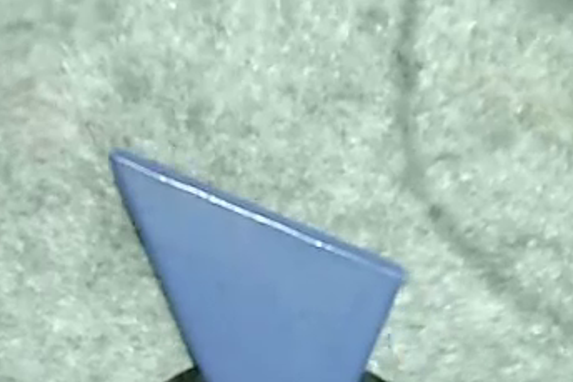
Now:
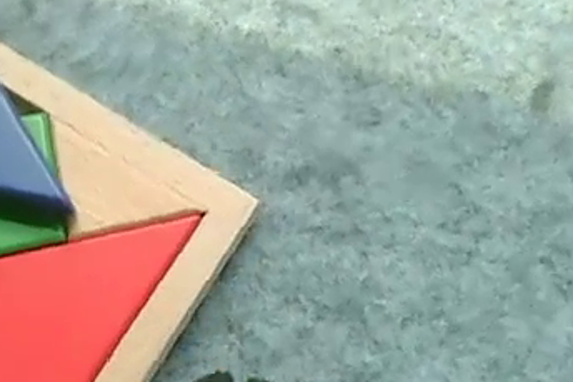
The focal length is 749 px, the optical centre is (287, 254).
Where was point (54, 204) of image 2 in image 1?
out of view
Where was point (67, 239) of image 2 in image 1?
out of view
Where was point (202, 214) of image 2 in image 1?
out of view
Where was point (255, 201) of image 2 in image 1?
out of view
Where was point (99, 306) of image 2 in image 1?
out of view
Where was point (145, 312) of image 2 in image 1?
out of view
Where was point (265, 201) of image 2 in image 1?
out of view
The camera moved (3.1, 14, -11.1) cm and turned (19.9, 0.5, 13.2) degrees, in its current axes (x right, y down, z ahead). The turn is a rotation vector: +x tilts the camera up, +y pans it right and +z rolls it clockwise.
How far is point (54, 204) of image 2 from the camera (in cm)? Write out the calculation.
Match in image 1: out of view, so can't triangulate
Estimated depth: about 17.9 cm
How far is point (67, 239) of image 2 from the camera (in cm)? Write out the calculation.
Match in image 1: out of view, so can't triangulate
Estimated depth: about 18.4 cm
